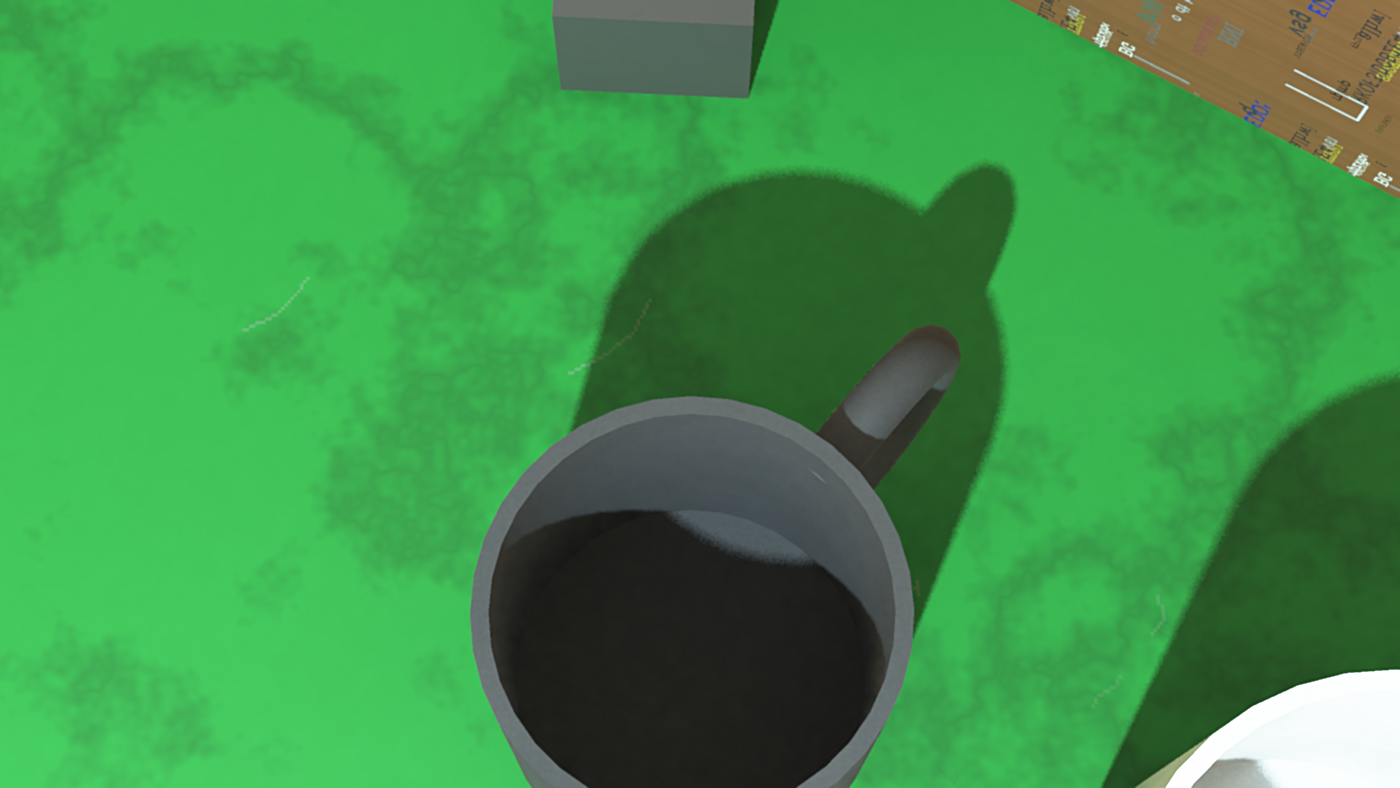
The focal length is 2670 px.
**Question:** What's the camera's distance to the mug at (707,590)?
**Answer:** 509 mm.

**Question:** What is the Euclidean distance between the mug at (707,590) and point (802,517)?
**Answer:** 32 mm.

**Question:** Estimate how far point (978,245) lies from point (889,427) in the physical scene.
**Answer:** 90 mm.

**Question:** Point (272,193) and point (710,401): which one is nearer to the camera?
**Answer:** Point (710,401).

